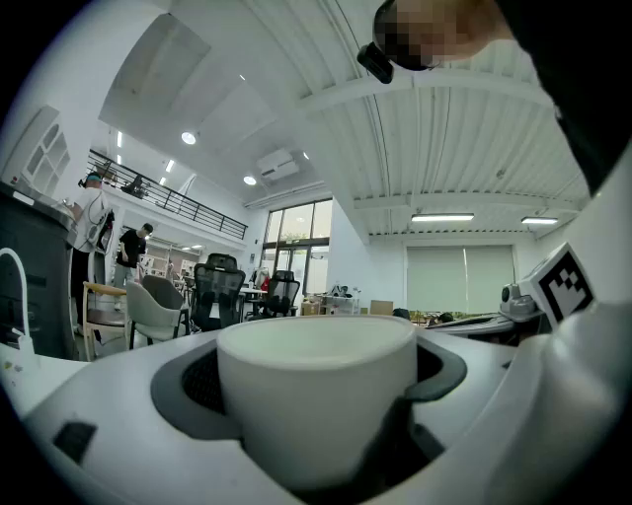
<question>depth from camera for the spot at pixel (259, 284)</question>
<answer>530 centimeters</answer>
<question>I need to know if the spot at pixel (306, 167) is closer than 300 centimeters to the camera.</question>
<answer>No</answer>
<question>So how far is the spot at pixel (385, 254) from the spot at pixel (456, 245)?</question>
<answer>203 centimeters</answer>
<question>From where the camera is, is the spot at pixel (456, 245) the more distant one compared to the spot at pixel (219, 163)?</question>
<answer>No</answer>
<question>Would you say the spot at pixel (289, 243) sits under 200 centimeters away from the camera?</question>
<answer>No</answer>
